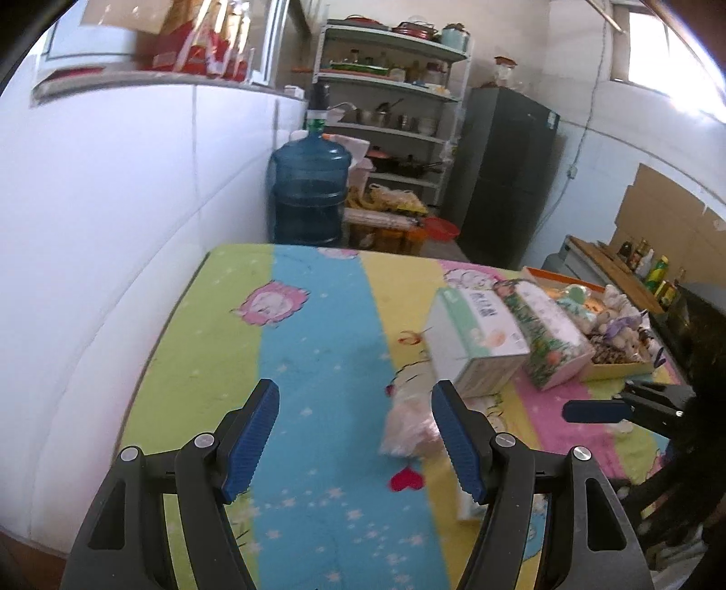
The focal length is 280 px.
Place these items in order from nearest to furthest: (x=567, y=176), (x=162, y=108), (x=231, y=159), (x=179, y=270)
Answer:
(x=162, y=108)
(x=179, y=270)
(x=231, y=159)
(x=567, y=176)

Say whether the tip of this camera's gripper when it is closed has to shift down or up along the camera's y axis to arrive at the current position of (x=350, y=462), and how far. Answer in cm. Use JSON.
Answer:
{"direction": "down", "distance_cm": 8.0}

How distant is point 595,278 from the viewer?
937 mm

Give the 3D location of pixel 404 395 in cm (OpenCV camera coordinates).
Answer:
(4.3, 7.7, 24.4)

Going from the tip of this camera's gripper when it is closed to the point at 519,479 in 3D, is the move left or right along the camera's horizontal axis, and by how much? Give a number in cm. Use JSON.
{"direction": "right", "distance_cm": 4.4}

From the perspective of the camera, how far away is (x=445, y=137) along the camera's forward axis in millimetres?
1703

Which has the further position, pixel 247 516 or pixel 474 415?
pixel 247 516

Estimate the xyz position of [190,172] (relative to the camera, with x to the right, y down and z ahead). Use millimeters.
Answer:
(-225, -186, 295)

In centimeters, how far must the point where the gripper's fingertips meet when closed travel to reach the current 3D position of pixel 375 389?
12.1

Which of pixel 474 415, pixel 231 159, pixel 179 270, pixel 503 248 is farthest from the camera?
pixel 503 248

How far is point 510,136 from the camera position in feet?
4.688

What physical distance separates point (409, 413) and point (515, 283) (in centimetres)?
23.4

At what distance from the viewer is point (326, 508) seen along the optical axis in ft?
0.526

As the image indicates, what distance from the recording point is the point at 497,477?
6.3 cm

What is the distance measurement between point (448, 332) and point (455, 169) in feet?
7.218

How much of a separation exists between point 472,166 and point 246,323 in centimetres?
199.9

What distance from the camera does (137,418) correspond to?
17.7 cm

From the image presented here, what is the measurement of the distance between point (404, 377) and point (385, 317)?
84mm

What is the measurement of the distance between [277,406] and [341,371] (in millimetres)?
146

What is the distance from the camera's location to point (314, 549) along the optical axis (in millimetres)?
135

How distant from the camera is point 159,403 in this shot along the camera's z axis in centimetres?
19.4

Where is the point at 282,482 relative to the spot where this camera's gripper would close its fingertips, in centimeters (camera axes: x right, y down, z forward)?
(-5.5, 9.0, 3.9)

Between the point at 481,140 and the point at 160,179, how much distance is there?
1.998 metres

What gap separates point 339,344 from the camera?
282mm

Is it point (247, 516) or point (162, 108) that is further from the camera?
point (162, 108)

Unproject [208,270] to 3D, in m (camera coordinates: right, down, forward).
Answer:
(-0.208, -0.056, 0.348)

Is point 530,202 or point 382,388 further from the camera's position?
point 530,202
